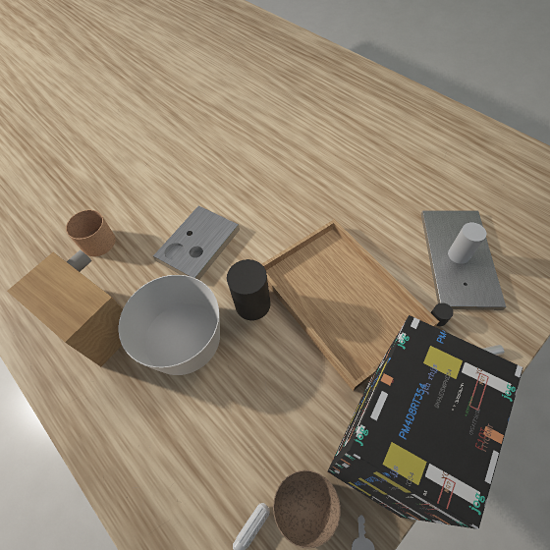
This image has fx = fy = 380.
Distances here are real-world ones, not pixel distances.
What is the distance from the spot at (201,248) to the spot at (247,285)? 6.6 in
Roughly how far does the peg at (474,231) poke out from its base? 2.5 in
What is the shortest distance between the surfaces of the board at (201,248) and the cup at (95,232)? 3.5 in
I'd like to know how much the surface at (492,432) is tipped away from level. 0 deg
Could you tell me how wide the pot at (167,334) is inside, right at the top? 5.4 in
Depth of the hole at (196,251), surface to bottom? 0.6 in
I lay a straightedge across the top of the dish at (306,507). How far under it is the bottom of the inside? 1.2 in
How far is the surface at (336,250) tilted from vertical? 90 deg
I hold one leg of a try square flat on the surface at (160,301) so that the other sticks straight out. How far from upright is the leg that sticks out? 81 deg
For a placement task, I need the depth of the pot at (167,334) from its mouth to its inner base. 2.8 in
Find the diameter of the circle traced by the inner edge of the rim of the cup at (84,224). 2.3 in
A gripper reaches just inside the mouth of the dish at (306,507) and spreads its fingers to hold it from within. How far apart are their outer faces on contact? 2.9 in
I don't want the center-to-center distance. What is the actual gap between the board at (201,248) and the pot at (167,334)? 1.4 in
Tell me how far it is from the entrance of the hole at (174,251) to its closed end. 0.3 in
